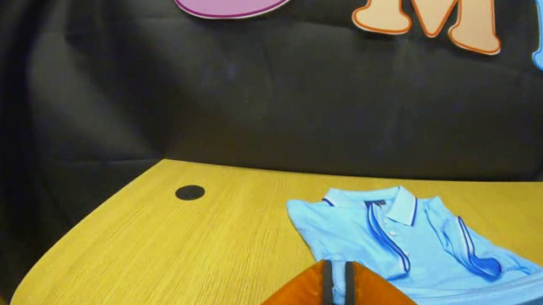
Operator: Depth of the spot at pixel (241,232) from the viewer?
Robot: 34.8 centimetres.
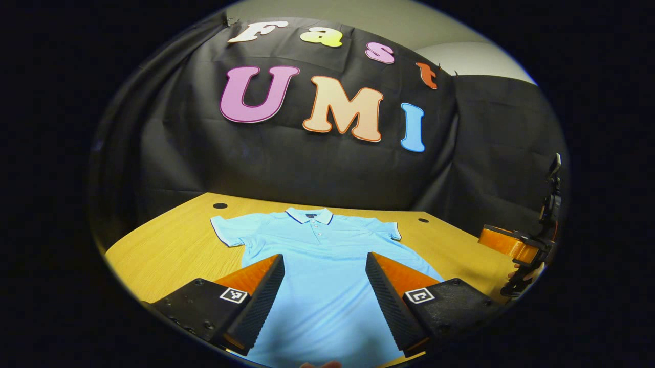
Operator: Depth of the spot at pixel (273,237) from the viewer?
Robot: 35.8 centimetres.
